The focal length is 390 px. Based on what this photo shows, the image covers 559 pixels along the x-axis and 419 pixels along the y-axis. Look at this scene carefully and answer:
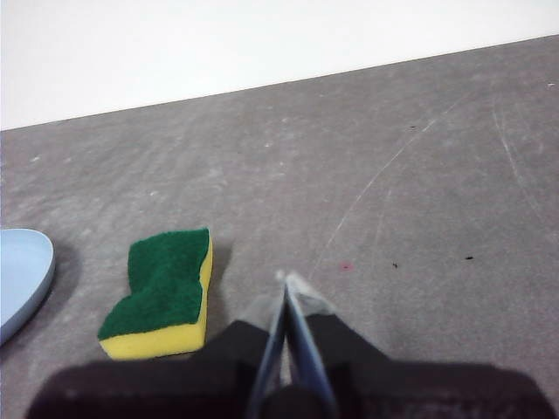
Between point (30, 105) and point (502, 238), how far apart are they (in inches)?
35.45

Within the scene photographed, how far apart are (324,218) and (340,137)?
174mm

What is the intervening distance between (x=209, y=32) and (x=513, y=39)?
534 millimetres

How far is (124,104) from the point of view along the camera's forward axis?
80.4cm

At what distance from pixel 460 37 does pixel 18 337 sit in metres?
0.754

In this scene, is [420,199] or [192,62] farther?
[192,62]

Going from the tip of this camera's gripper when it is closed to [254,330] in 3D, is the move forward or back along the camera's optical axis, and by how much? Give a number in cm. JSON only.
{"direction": "back", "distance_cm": 4.2}

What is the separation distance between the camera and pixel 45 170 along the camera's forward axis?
1.976 ft

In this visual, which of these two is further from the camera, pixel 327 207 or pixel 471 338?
pixel 327 207

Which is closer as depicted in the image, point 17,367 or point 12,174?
point 17,367

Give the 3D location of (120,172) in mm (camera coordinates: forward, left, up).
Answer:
(547, 230, 50)

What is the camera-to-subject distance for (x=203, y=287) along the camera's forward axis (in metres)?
0.301

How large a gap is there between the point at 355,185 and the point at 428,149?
0.100m

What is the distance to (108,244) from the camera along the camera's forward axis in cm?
40.1

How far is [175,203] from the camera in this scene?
0.444 m

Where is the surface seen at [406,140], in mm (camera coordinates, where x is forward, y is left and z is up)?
(462, -141, 80)

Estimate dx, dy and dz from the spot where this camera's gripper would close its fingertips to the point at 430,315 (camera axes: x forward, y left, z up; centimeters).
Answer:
(12.3, -9.3, -4.4)

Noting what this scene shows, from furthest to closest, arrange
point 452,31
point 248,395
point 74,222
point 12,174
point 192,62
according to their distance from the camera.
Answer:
point 192,62 > point 452,31 > point 12,174 > point 74,222 > point 248,395

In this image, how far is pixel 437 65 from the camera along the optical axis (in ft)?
2.185

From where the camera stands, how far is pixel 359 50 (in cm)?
71.3

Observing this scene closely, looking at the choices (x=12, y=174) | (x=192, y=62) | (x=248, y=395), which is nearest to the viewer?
(x=248, y=395)

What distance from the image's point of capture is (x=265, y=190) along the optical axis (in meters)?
0.430

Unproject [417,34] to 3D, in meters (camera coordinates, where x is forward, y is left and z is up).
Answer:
(0.691, -0.230, 0.304)

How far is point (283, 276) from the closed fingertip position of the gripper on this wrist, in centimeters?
18.3

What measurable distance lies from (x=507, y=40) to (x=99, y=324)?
0.753 m

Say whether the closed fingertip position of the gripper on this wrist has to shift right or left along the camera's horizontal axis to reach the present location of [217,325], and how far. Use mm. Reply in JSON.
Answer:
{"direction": "left", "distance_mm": 49}

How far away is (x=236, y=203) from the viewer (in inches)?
16.50
